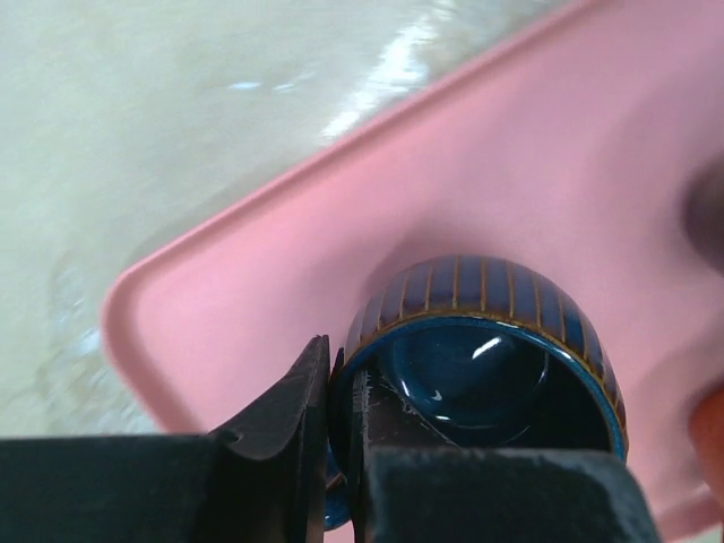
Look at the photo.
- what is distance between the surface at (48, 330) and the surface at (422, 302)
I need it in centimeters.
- about 17.4 centimeters
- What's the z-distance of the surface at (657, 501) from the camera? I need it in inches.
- about 7.9 inches
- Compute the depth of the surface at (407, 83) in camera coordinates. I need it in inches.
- about 6.3 inches
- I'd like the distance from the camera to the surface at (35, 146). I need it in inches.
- about 6.7 inches
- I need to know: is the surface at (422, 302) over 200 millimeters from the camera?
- no
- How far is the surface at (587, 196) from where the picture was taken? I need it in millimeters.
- about 166 millimeters
